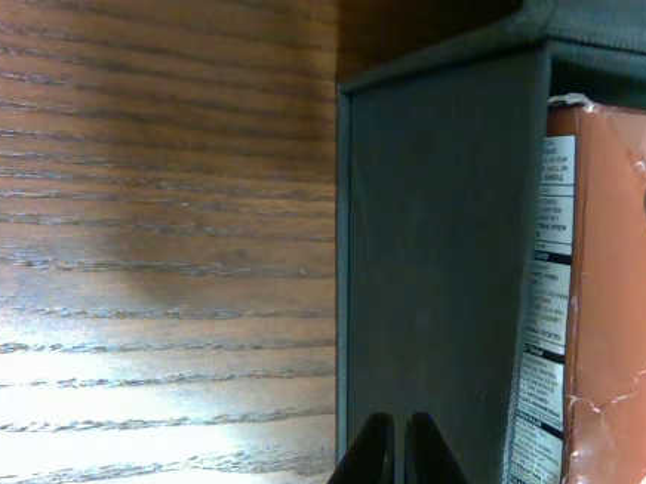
Prompt: Sideways move to line up with the brown box at x=627, y=438, please. Answer in inches. Format: JSON Use signs: + is right.
Response: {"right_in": 1.7}

